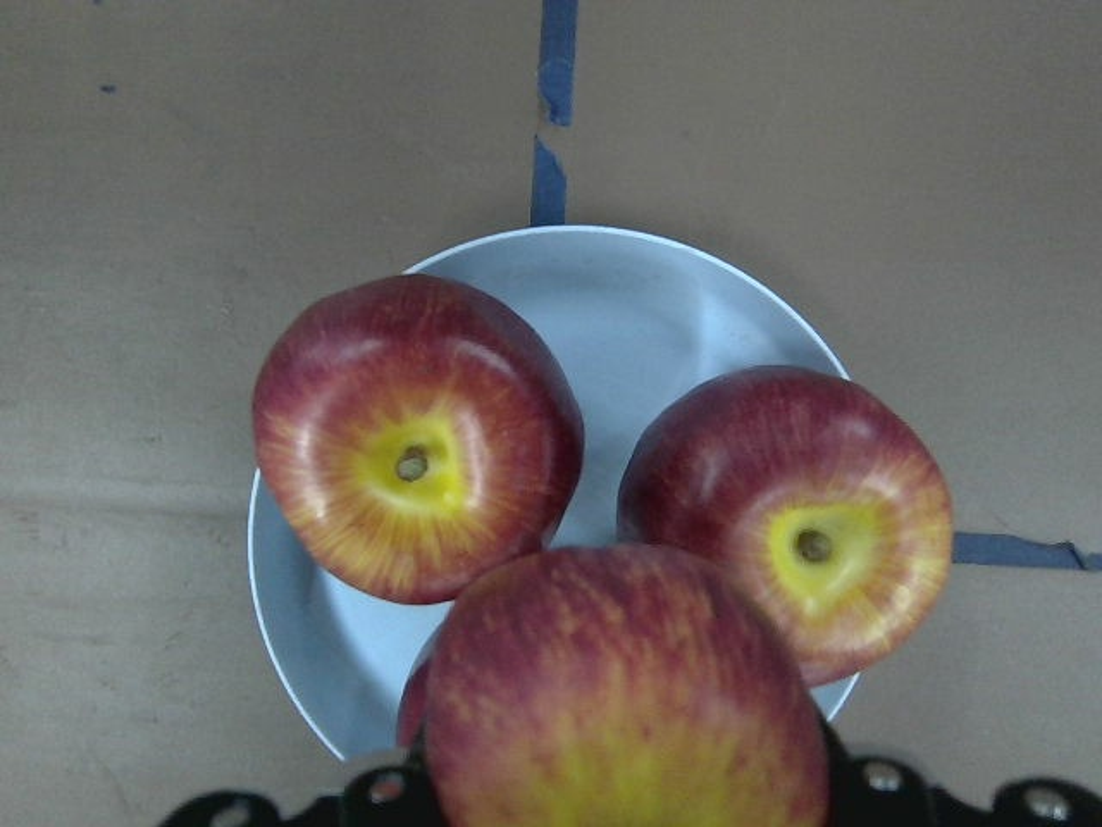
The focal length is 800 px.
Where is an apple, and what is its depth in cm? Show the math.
Position in the image: (779, 472)
Endpoints: (668, 406), (931, 608)
Apparent span = sqrt((931 - 668)^2 + (608 - 406)^2) = 332 px
True span ≈ 7.4 cm
Distance = focal length * true span / apparent span = 800 * 7.4 / 332 = 17.8 cm
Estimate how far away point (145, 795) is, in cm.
25.7
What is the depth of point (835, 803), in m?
0.105
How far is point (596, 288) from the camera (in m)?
0.224
